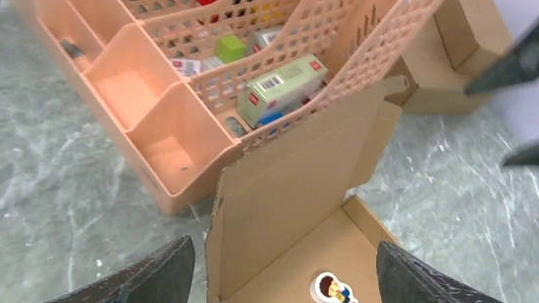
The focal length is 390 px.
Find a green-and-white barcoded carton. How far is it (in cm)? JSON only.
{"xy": [281, 87], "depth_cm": 45.0}
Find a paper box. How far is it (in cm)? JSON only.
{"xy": [434, 91], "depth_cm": 57.0}
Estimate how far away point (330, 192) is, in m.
0.406
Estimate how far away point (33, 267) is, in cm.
32.9
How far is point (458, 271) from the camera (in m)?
0.497
